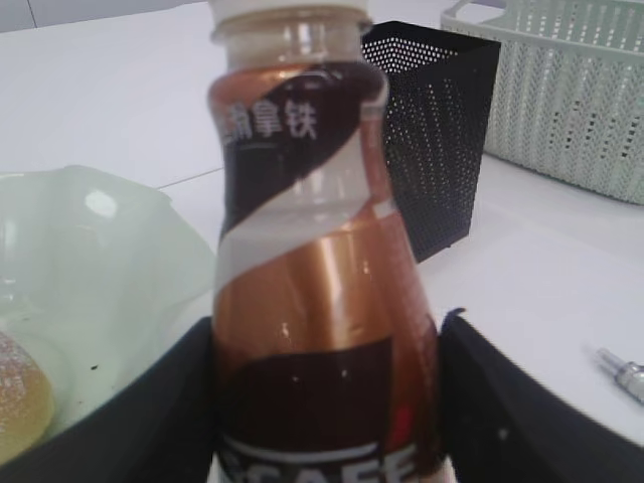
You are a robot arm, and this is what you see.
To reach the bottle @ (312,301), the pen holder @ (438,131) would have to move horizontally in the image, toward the left.
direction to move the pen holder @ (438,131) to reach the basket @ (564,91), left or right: right
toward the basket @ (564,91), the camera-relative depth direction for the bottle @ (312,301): farther
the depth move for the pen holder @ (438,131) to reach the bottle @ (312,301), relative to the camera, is closer
